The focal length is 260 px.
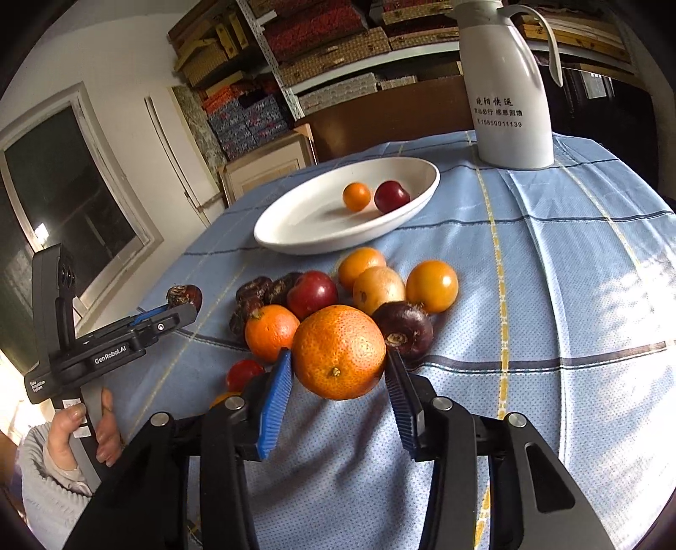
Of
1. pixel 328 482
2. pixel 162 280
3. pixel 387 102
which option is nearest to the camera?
pixel 328 482

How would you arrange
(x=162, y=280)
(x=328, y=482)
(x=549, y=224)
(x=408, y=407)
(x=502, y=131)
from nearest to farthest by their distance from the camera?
(x=408, y=407) → (x=328, y=482) → (x=549, y=224) → (x=502, y=131) → (x=162, y=280)

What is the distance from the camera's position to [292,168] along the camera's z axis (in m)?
1.210

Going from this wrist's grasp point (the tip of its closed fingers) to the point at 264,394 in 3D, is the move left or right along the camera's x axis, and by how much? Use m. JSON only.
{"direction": "left", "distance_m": 0.027}

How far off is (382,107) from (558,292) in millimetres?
1136

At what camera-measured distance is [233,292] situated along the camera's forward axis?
31.0 cm

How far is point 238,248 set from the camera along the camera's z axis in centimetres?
41.1

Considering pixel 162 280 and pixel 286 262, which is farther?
pixel 162 280

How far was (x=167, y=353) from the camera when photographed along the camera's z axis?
10.52 inches

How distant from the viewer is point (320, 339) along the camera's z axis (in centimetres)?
11.0

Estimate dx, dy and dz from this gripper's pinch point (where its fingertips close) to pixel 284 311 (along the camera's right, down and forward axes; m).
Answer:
(-0.044, -0.019, 0.064)

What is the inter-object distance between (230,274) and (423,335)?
11.66 inches

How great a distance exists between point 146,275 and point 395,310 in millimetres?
1376

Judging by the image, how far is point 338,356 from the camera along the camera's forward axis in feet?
0.347

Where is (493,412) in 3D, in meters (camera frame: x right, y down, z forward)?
(0.084, 0.068, 0.113)

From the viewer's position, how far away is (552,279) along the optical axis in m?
0.153

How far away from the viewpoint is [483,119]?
0.936ft

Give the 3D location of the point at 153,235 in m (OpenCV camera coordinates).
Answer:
(-1.008, -0.288, 1.121)

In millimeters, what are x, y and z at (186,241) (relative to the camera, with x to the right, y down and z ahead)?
(-872, -263, 1272)

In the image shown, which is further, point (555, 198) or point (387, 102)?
point (387, 102)

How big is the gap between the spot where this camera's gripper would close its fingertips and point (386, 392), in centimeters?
4.3

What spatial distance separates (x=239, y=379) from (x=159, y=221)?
1376 mm

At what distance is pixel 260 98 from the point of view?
4.026 ft

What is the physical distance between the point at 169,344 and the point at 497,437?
35.2 cm

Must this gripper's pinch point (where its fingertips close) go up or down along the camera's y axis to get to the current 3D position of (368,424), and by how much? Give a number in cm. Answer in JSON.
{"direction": "down", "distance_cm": 4.3}

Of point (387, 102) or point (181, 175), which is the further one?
point (181, 175)

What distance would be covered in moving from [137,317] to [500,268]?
338mm
